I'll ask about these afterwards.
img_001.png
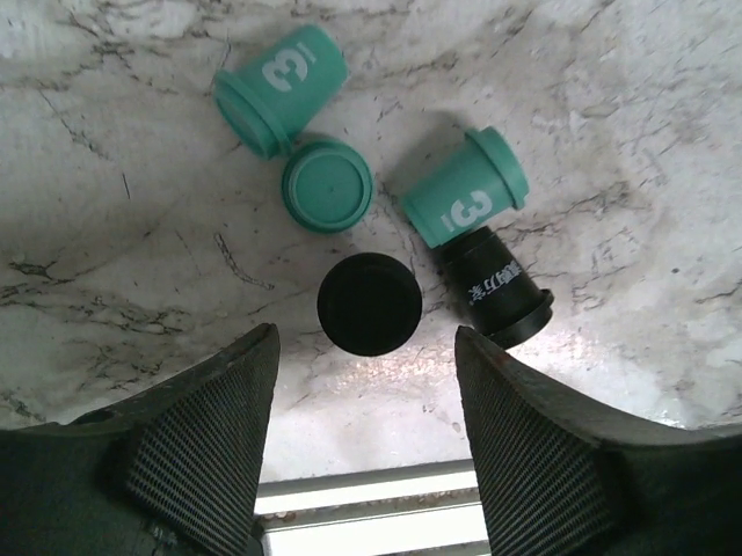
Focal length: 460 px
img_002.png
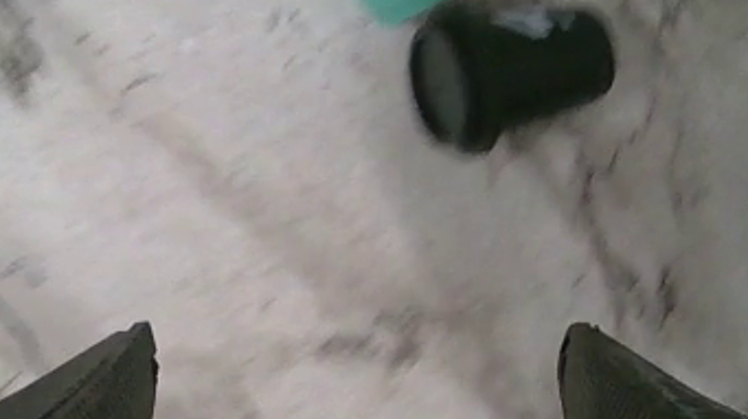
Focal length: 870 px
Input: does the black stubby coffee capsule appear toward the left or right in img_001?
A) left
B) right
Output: B
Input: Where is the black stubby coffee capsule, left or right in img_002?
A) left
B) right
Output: B
